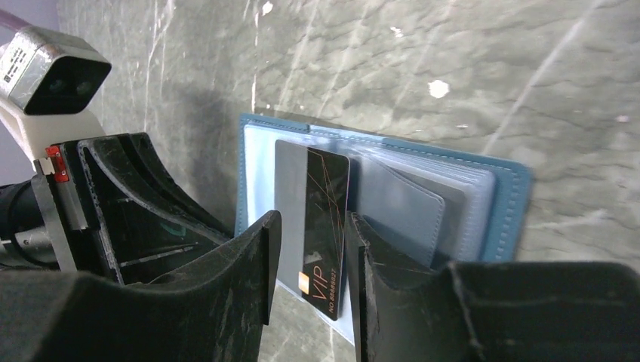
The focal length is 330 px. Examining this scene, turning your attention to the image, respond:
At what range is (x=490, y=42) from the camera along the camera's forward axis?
0.11 metres

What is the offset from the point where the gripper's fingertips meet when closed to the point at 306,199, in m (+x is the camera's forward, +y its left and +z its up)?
(0.022, 0.005, 0.008)

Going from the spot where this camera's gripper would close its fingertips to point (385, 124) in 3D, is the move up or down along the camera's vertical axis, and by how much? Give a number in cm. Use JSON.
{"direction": "up", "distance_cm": 4.3}

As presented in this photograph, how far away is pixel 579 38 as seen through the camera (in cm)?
9.4

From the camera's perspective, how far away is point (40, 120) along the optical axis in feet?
0.61

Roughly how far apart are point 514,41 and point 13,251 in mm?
281

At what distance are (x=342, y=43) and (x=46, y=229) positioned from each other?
0.20 m

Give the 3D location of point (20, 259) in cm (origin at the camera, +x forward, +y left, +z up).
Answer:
(19.9, 18.8, -4.9)

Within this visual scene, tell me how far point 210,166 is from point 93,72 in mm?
95

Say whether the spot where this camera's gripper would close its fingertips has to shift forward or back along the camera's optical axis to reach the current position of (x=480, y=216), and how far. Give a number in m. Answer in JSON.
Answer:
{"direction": "back", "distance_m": 0.029}

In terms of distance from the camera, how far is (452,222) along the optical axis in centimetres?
12.7

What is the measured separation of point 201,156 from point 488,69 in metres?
0.22

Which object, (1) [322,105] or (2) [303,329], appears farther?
(2) [303,329]

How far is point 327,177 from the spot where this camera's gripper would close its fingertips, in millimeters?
23

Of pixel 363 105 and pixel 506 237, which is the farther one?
pixel 363 105

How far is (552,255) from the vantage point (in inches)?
4.27

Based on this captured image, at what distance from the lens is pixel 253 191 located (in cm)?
21.0

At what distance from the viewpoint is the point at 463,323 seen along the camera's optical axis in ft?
0.10

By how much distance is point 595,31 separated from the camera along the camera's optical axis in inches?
3.62

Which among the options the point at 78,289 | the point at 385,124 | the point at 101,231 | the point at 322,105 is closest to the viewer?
the point at 78,289

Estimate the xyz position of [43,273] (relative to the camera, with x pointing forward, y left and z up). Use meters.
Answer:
(0.036, 0.031, -0.010)

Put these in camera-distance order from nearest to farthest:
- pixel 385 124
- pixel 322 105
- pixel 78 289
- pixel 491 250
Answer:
pixel 78 289 < pixel 491 250 < pixel 385 124 < pixel 322 105

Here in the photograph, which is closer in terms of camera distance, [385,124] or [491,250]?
[491,250]

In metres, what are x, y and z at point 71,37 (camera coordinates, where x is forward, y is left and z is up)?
(0.189, 0.148, 0.083)

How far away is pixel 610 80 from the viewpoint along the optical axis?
0.09 metres

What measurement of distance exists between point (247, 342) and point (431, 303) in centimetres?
6.7

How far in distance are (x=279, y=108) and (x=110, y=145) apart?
4.11 inches
